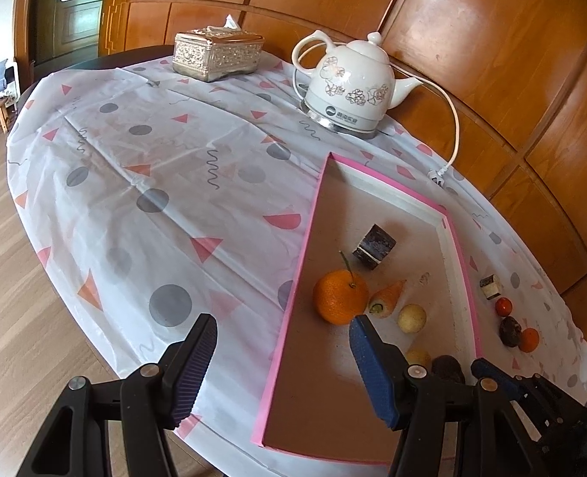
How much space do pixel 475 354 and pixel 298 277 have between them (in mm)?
186

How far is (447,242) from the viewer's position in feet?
0.963

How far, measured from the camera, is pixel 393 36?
396 mm

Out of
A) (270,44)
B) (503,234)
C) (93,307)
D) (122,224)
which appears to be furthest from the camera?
(270,44)

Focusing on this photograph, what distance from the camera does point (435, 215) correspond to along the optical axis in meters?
0.320

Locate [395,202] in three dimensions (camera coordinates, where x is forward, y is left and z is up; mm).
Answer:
(321, -133, 47)

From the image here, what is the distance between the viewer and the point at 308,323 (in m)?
0.182

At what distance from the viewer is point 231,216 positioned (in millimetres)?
227

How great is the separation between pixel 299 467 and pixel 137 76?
0.616 meters

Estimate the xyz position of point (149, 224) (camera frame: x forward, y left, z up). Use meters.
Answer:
(0.192, 0.117, 0.012)

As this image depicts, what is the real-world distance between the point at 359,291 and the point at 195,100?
1.189 feet

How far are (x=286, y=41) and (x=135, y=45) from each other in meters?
0.814

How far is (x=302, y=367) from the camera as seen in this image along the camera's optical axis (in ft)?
0.527

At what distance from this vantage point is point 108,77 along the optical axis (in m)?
0.355

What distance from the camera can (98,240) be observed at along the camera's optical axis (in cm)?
17.0

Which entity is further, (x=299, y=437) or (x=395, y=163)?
(x=395, y=163)

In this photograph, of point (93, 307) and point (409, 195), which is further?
point (409, 195)

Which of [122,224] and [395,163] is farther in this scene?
[395,163]

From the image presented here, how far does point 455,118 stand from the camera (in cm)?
36.1

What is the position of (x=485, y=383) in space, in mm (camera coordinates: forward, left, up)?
(60, -65, -47)

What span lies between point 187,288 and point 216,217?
0.072 metres

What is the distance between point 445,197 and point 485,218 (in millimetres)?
165

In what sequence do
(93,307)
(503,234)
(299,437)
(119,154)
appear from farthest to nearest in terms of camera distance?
(503,234) → (119,154) → (93,307) → (299,437)
